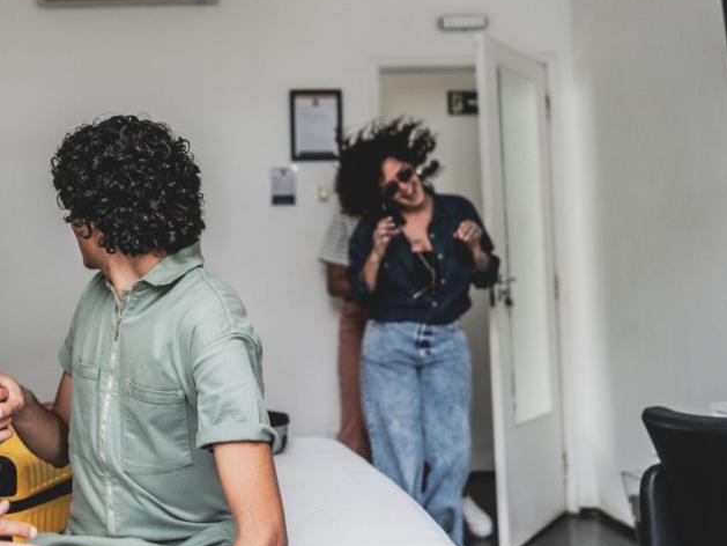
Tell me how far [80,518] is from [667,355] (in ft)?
8.71

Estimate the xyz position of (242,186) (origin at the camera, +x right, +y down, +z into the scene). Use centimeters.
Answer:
(-56, -40, 409)

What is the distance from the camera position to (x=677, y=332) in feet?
11.4

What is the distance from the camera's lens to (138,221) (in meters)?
1.36

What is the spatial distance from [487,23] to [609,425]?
1.88 metres

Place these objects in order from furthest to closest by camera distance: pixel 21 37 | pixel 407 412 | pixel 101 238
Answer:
pixel 21 37
pixel 407 412
pixel 101 238

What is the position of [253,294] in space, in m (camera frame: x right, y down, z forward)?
(-0.51, 0.10, 4.11)

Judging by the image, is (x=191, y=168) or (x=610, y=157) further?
(x=610, y=157)

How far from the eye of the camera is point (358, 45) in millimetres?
4181

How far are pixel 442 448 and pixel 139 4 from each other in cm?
237

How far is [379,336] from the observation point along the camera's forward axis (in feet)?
10.6

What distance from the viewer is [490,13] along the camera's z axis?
4260 mm

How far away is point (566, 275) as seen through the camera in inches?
166

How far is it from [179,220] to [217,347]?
9.1 inches

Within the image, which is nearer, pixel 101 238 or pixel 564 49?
pixel 101 238

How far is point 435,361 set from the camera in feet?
10.5

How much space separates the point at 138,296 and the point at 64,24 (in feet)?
9.74

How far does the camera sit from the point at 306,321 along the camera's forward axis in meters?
4.15

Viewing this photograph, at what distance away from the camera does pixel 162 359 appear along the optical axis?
134 centimetres

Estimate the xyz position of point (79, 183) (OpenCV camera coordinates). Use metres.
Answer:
(-0.44, -0.14, 1.36)

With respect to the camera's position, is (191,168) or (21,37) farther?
(21,37)

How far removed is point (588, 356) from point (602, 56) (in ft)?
4.33

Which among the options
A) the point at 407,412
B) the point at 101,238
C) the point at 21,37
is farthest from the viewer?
the point at 21,37
